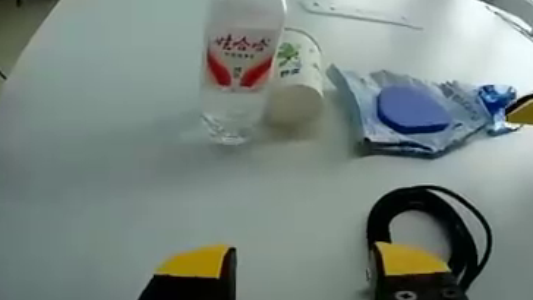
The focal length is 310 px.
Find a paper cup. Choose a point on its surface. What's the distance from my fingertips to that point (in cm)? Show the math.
Where the fingertips would meet: at (297, 232), depth ≈ 12.4 cm
Paper cup: at (296, 100), depth ≈ 26.9 cm
Ahead = object depth − fingertip depth = 26.9 − 12.4 = 14.5 cm
Right of the fingertips ≈ -0.3 cm
Down from the fingertips ≈ -6.2 cm
Total distance = √(ahead² + right² + down²) = √(14.5² + (-0.3)² + (-6.2)²) = 15.8 cm
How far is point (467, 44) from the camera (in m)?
0.680
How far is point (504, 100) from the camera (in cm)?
42.2
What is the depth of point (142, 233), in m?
0.174
